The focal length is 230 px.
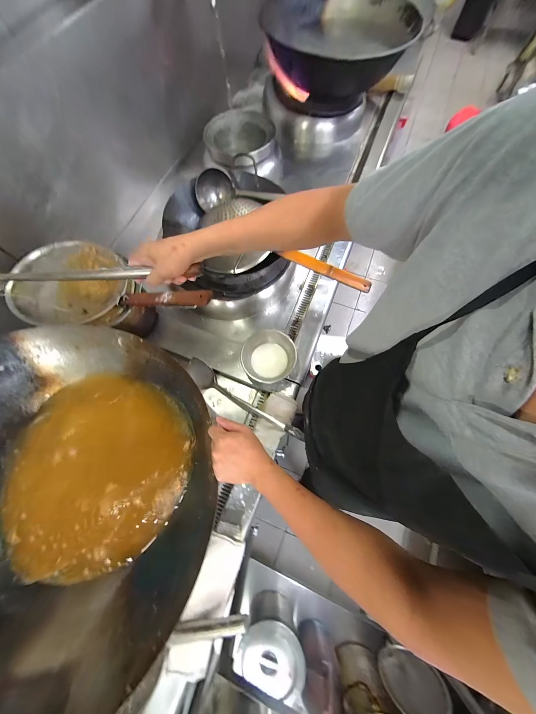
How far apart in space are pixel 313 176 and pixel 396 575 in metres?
1.40

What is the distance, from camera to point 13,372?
22.19 inches

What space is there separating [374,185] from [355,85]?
1.12m

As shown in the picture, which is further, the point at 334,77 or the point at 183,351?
the point at 334,77

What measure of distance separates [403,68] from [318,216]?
4.957 ft

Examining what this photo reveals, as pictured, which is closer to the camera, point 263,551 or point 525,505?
point 525,505

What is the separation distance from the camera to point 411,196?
0.25 m

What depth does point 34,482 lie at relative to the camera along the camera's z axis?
1.780ft

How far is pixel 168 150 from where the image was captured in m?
1.26

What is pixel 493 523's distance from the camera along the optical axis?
0.581 ft

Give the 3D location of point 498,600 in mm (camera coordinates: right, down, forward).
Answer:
(193, 204, 191)

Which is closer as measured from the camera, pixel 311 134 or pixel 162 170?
pixel 311 134

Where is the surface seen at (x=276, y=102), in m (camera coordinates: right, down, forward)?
(0.042, -1.199, 1.077)

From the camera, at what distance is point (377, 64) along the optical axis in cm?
88.6

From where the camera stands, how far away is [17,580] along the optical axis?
46.3cm

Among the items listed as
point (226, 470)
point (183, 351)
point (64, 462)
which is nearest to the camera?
point (226, 470)

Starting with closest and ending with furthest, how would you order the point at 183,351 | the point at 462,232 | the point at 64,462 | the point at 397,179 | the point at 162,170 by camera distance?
the point at 462,232 → the point at 397,179 → the point at 64,462 → the point at 183,351 → the point at 162,170

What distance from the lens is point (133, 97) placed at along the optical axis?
101.3cm

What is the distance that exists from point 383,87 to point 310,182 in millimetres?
681

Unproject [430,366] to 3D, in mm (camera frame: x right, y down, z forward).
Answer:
(158, 9, 221)

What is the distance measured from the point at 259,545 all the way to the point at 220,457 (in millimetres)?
1041

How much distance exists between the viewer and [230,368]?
0.78 m

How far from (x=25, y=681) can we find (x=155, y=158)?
1858 millimetres
